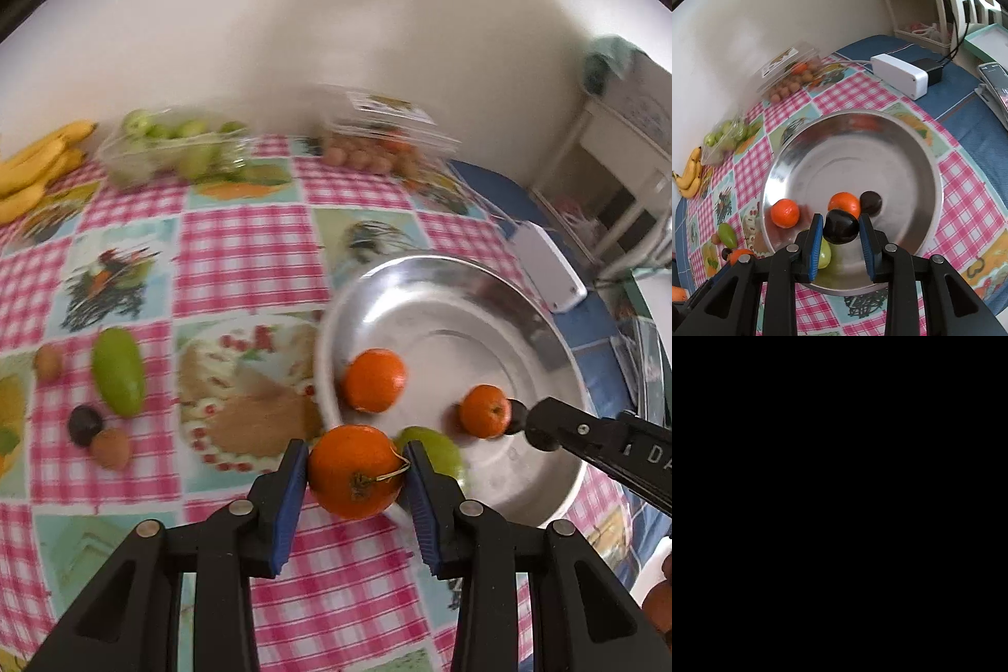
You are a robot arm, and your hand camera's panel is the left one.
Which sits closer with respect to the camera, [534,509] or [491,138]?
[534,509]

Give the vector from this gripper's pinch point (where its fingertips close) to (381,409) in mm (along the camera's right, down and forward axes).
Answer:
(20, -4, 54)

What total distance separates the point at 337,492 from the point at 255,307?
0.508ft

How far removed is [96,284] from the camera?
0.205 metres

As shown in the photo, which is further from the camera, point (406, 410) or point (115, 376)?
point (406, 410)

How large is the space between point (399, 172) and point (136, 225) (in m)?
0.318

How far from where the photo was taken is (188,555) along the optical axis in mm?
61

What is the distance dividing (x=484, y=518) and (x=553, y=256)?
34.3 cm

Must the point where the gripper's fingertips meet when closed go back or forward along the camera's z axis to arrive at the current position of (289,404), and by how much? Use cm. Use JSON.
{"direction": "forward", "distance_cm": 6.5}

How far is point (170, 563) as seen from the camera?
2.33 inches

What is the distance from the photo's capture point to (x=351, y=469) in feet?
0.337

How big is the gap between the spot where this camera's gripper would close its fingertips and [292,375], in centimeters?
8.6

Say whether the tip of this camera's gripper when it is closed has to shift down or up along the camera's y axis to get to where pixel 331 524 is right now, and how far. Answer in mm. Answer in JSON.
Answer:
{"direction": "down", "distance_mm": 59}

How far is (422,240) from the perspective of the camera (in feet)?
1.007

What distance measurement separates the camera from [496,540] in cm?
5.8

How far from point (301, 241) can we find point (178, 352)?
14.0 cm

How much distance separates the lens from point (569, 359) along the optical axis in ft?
0.737

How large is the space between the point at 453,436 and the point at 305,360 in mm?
114

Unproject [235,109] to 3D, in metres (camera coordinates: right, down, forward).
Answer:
(-0.140, -0.313, 0.337)

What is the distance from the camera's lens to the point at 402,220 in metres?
0.316

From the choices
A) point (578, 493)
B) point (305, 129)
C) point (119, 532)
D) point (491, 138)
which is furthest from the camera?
point (491, 138)

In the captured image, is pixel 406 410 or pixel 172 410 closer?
pixel 172 410

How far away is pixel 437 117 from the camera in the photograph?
1.117 feet

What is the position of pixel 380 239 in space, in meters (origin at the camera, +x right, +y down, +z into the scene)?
(0.042, -0.093, 0.292)

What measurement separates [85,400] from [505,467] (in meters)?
0.300

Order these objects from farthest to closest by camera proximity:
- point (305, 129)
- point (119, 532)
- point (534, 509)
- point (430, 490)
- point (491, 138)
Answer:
1. point (491, 138)
2. point (305, 129)
3. point (534, 509)
4. point (119, 532)
5. point (430, 490)

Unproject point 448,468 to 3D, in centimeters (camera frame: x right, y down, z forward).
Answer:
(6.2, 7.2, 15.5)
